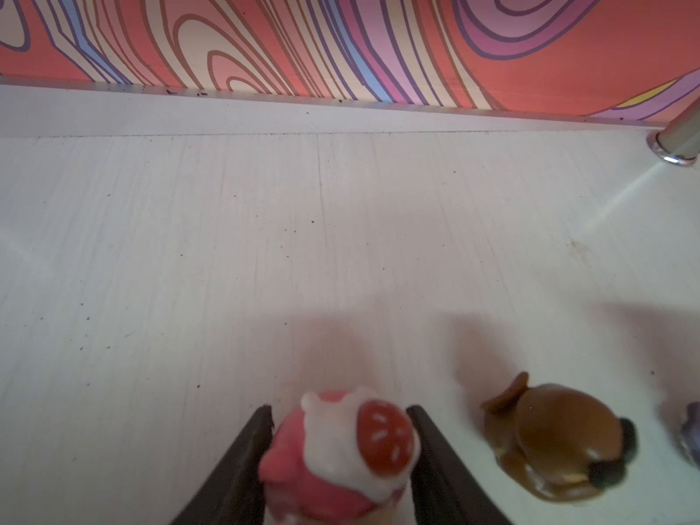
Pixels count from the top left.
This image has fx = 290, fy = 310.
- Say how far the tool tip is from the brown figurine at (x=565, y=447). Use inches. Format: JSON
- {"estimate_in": 2.5}
